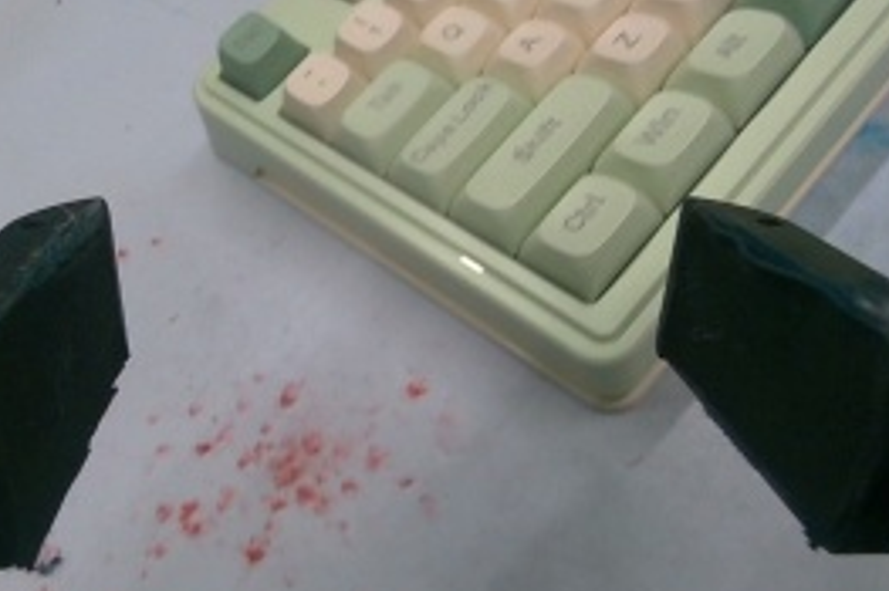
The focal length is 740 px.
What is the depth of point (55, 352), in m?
0.08
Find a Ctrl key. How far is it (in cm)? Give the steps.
Position in the image: (261, 52)
Opposite edges: (227, 81), (279, 29)
Size in pixels = √((279 − 227)² + (81 − 29)²) = 74 px
Physical size ≈ 1.9 cm
Depth = focal length × physical size / size in pixels = 740 × 1.9 / 74 = 19.0 cm
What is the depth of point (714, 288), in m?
0.09
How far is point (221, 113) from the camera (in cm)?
19.6
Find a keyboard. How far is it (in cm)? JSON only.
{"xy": [542, 59], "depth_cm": 15.9}
